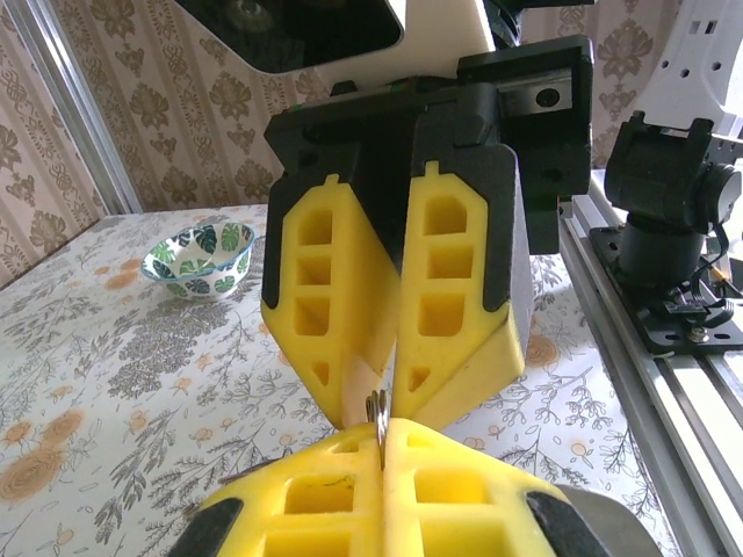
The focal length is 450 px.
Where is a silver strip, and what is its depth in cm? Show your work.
Pixel: (37, 23)
Endpoints: (60, 113), (92, 97)
Size in pixels = sqrt((92 - 60)^2 + (113 - 97)^2) = 36 px
Real size: about 5.4 cm
Distance = focal length * real size / size in pixels = 450 * 5.4 / 36 = 67.5 cm
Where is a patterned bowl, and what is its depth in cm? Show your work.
Pixel: (207, 248)
Endpoints: (143, 261), (249, 261)
Size in pixels = 249 - 143 = 106 px
Real size: about 11.9 cm
Distance = focal length * real size / size in pixels = 450 * 11.9 / 106 = 50.5 cm
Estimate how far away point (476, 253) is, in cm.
10.1
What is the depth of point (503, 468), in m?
0.07
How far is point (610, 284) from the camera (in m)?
0.43
